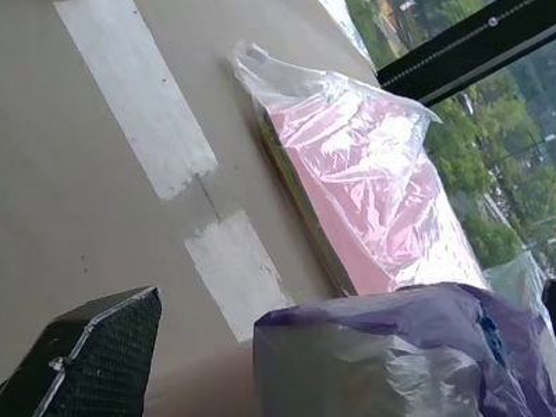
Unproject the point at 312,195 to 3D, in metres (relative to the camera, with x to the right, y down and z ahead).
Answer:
(0.023, -0.008, 0.360)

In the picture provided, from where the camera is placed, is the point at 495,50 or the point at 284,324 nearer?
the point at 284,324

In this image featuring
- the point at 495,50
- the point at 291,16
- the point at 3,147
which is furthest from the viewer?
the point at 495,50

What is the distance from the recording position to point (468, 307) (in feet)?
0.34

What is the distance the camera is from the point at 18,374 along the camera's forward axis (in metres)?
0.07

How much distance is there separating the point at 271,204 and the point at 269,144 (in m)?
0.05

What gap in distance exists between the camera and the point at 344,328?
0.298ft

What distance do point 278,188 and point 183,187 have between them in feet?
0.30

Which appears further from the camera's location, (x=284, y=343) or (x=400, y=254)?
(x=400, y=254)

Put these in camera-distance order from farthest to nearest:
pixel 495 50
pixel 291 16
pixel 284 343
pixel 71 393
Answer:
pixel 495 50, pixel 291 16, pixel 284 343, pixel 71 393

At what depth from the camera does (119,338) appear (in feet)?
0.28

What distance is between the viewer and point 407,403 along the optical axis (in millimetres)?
76

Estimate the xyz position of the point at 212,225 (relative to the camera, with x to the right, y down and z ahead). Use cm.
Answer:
(-3.2, 0.9, 27.1)

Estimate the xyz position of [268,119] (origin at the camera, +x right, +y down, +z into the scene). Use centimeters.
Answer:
(-0.6, -5.8, 36.9)

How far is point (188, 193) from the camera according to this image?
26.7cm

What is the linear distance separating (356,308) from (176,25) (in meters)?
0.28

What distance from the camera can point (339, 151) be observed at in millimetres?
399

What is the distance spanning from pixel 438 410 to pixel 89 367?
0.05 meters

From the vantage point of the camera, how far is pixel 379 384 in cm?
7.9

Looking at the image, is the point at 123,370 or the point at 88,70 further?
the point at 88,70

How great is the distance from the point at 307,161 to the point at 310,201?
0.03 m

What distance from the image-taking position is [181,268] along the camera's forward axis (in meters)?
0.24

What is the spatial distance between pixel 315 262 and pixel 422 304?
0.25 m
